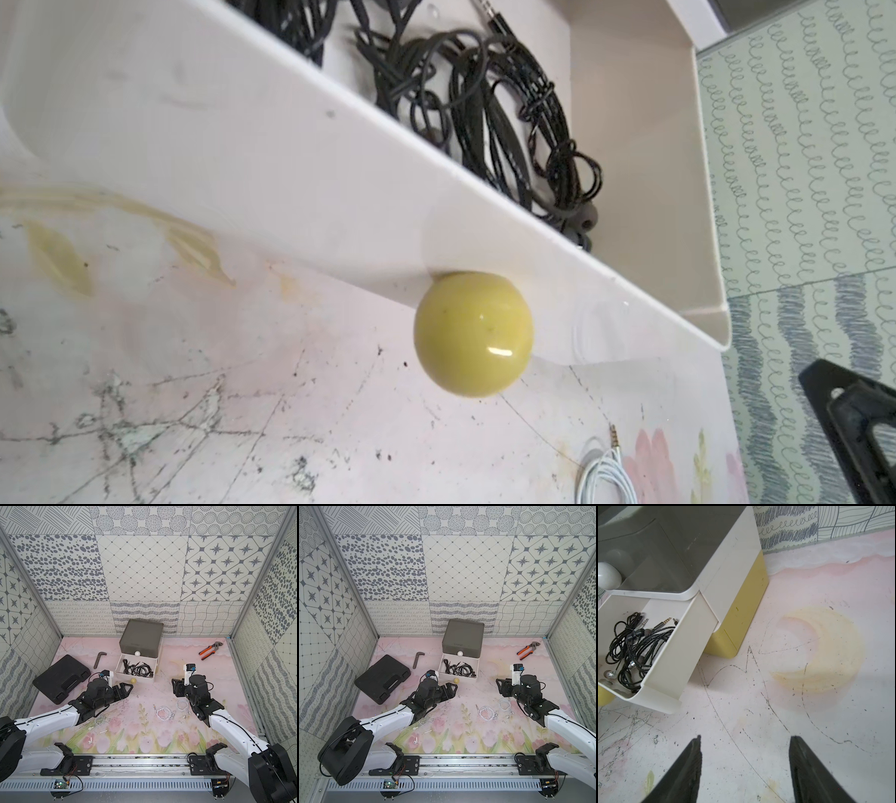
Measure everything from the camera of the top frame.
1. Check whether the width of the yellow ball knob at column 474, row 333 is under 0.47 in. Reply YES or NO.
NO
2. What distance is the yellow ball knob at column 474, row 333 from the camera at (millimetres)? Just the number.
113
